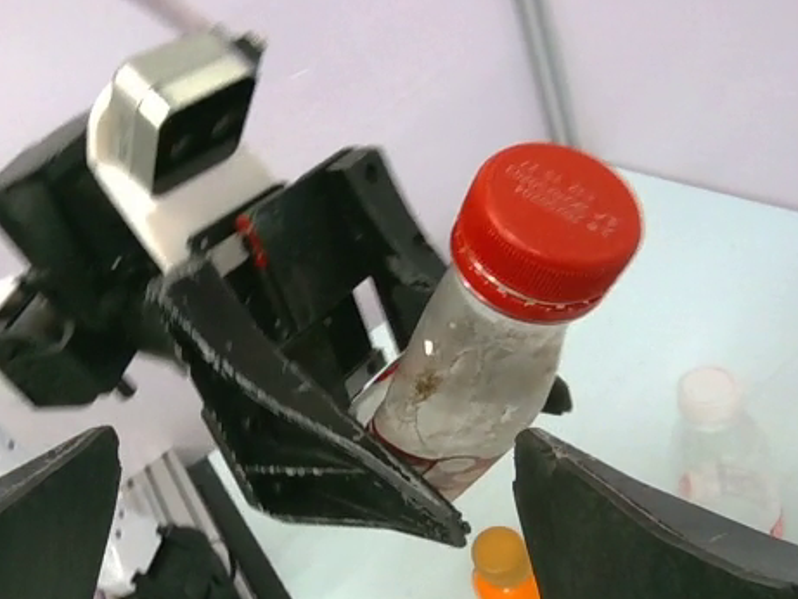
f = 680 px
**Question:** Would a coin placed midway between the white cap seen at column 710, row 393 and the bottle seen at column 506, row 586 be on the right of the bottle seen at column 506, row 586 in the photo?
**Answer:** yes

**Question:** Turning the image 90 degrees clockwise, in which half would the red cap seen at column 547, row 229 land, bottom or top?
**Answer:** bottom

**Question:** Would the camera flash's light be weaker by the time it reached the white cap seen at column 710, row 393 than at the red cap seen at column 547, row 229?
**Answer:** yes

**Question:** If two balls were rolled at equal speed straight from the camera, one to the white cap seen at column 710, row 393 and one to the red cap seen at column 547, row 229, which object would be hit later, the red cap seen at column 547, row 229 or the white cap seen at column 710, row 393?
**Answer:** the white cap

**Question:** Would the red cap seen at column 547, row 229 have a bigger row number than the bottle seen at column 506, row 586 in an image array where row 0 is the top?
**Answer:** no

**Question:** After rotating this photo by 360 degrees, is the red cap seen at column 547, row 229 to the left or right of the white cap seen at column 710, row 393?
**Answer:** left

